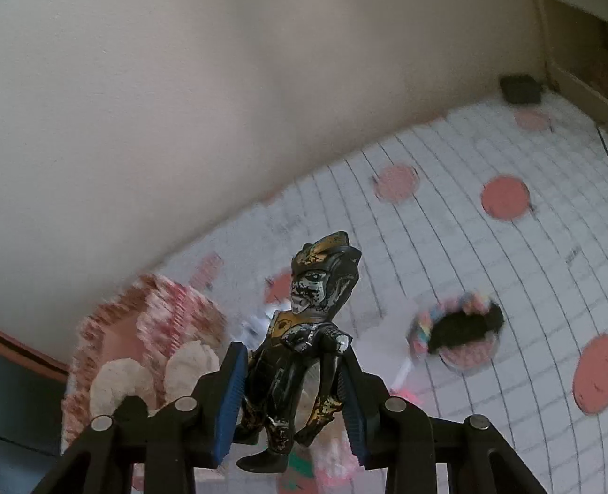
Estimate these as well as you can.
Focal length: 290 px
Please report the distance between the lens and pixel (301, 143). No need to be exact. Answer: Pixel (301, 143) sits about 486 mm away.
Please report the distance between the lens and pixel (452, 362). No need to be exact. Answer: Pixel (452, 362) sits about 220 mm away.
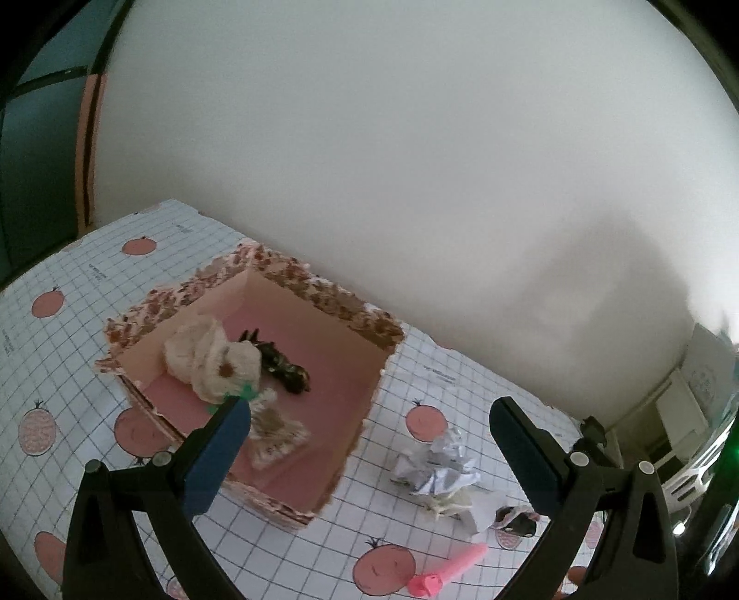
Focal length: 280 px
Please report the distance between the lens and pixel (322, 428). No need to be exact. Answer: Pixel (322, 428) sits about 316 mm away.
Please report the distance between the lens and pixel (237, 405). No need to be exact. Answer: Pixel (237, 405) sits about 91 mm away.
